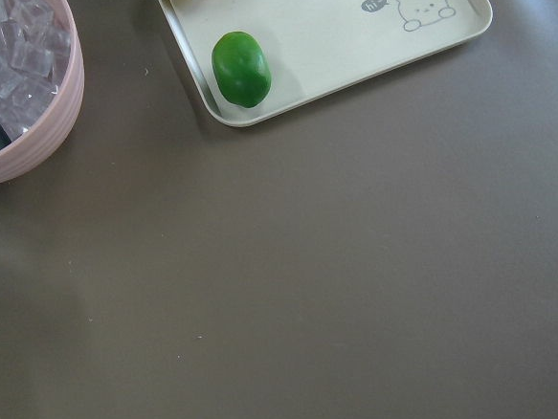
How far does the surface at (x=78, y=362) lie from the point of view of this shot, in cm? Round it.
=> about 35 centimetres
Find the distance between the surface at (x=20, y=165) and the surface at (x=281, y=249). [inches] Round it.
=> about 8 inches
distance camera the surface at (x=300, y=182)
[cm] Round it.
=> about 40 centimetres
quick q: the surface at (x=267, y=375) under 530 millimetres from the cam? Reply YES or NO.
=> YES
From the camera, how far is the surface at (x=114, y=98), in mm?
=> about 417 millimetres
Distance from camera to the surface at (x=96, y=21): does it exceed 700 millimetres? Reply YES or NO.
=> NO
